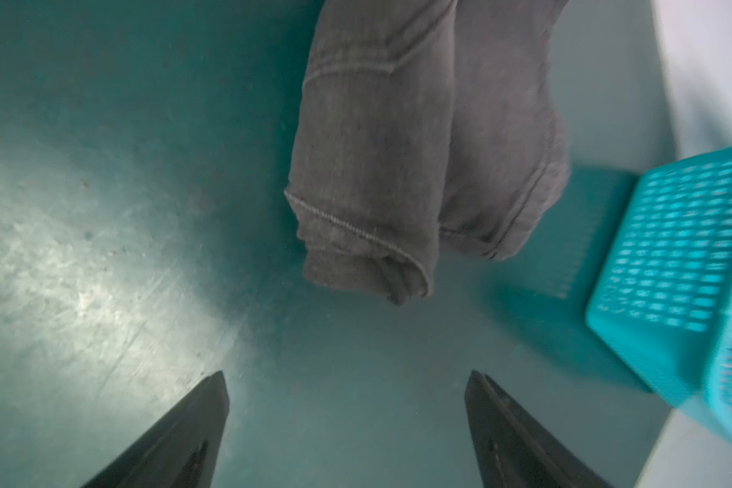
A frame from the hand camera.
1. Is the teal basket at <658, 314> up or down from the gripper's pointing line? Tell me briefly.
You'd move down.
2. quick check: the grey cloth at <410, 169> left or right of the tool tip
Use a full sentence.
The lateral correction needed for the grey cloth at <410, 169> is to the right.
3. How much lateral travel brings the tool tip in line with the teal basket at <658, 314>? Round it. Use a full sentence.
The side offset from the fingertips to the teal basket at <658, 314> works out to 30 cm to the right.
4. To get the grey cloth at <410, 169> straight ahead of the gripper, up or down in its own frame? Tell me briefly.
You'd move up.
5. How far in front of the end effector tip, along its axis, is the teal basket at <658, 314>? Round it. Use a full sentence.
The along-axis distance from the fingertips to the teal basket at <658, 314> works out to 14 cm.
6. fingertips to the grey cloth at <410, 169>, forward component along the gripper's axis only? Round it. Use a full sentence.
Only counting the approach direction, the grey cloth at <410, 169> is forward of the fingertip plane by 6 cm.
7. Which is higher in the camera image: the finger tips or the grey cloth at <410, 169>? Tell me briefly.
The grey cloth at <410, 169> is higher in the camera image.
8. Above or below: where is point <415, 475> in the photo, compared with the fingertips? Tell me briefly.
In the photo, point <415, 475> is below the fingertips.
